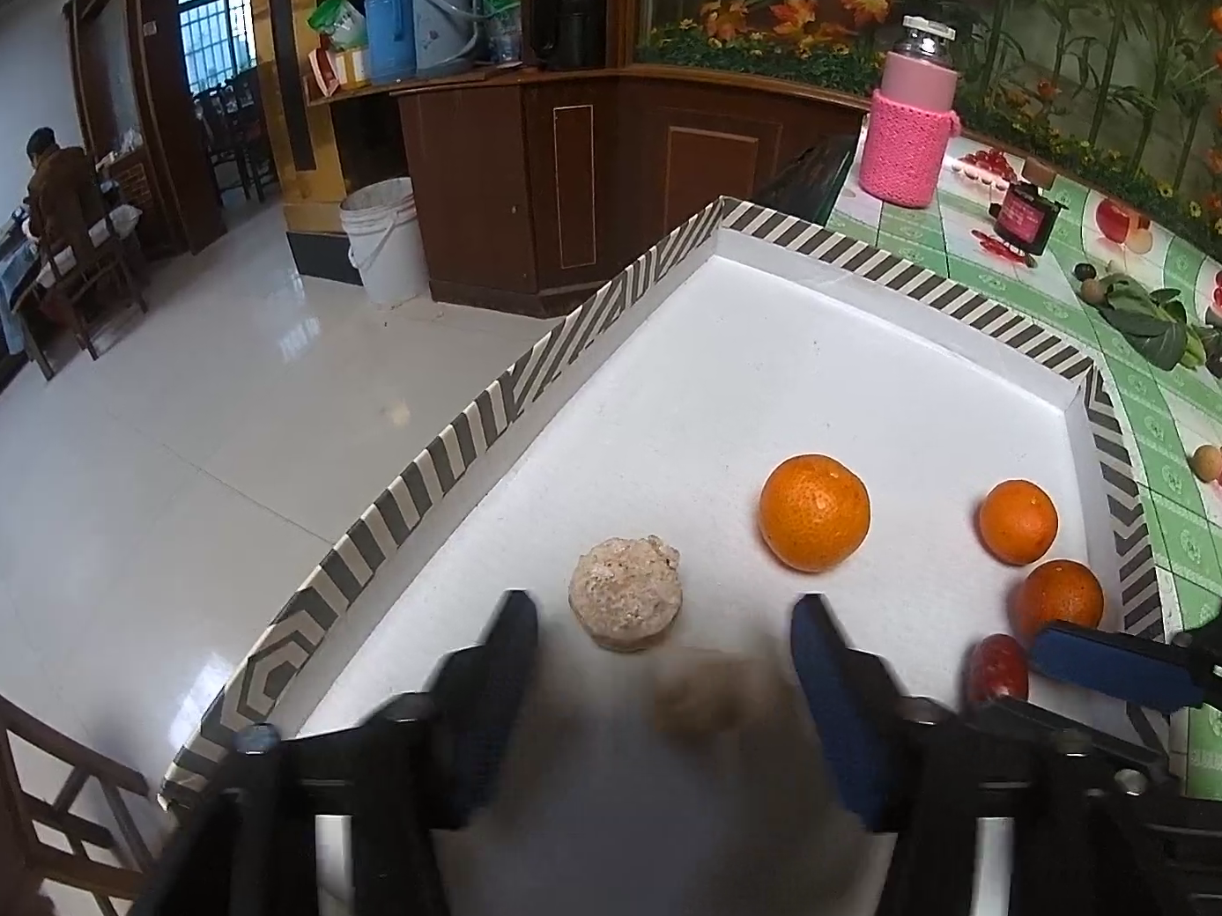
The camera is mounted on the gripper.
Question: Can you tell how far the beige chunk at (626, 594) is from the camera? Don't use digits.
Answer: thirteen centimetres

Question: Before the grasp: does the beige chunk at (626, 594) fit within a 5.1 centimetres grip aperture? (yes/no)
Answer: yes

